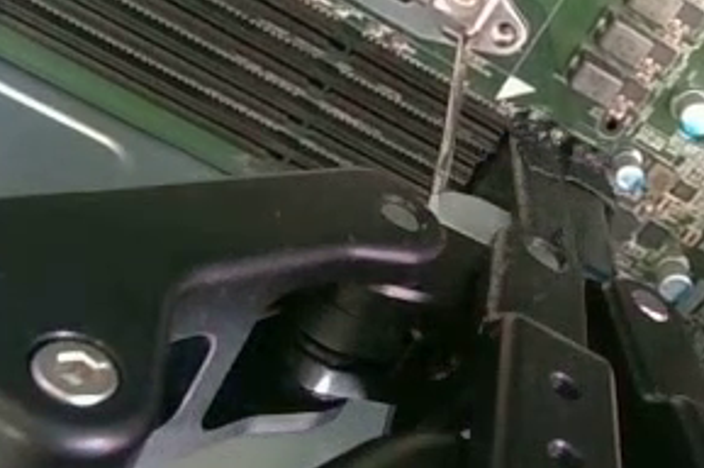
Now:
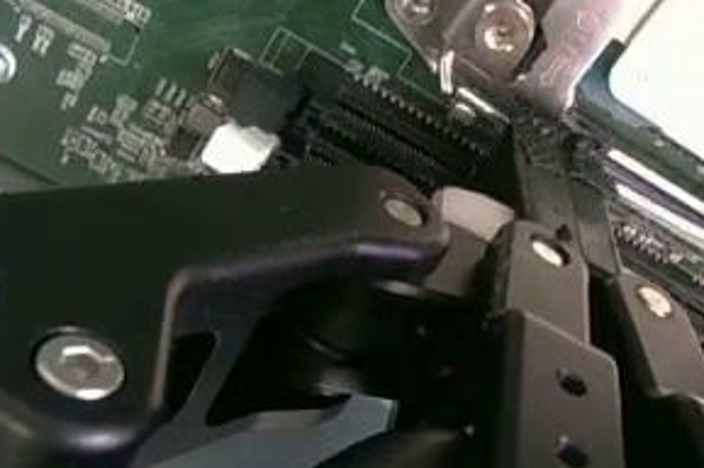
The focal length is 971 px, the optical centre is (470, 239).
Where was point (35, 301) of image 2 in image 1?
on the gripper
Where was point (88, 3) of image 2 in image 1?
out of view
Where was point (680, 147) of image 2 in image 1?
out of view
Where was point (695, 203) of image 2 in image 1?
out of view
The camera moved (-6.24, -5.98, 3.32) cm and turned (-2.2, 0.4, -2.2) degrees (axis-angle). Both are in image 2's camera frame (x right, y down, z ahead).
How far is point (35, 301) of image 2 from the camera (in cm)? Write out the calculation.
Match in image 1: it moves with the camera, so can't triangulate
Depth by eye ≈ 7.3 cm
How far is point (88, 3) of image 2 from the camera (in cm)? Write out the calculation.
Match in image 1: out of view, so can't triangulate
Depth by eye ≈ 14.9 cm
